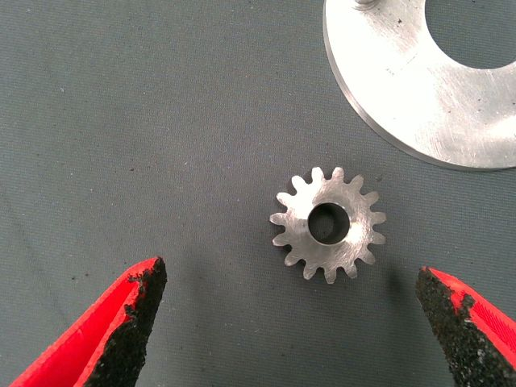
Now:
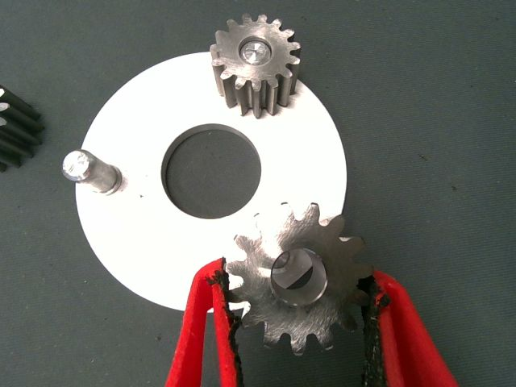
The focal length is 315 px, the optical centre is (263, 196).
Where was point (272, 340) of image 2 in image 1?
on the gripper
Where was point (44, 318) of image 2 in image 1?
[263, 124]
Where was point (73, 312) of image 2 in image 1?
[294, 126]
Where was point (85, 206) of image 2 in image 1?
[333, 15]
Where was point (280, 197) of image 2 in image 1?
out of view
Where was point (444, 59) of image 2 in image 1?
out of view
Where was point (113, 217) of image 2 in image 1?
[362, 35]
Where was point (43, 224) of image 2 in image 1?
[274, 27]
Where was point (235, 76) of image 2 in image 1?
out of view
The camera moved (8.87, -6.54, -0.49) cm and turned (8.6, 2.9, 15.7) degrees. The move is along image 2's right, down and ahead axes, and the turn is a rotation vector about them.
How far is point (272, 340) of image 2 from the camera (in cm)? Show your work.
Match in image 1: it moves with the camera, so can't triangulate
Depth by eye ≈ 8.0 cm
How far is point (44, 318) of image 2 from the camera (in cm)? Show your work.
Match in image 1: (263, 124)
Lens distortion: small
With the camera's turn undone = (263, 124) rotated by (-8.6, -2.9, -15.7) degrees = (235, 177)
Shift in x = 235 − 44 = 191 px
Pixels from centre = 235 − 263 = -28 px
Depth = (focal length × move right − pixels from centre × move ahead) ÷ shift = (315 × 8.87 − (-28) × (-0.49)) ÷ 191 = (2794.05 − 13.72) ÷ 191 = 2780.33 ÷ 191 = 14.6 cm
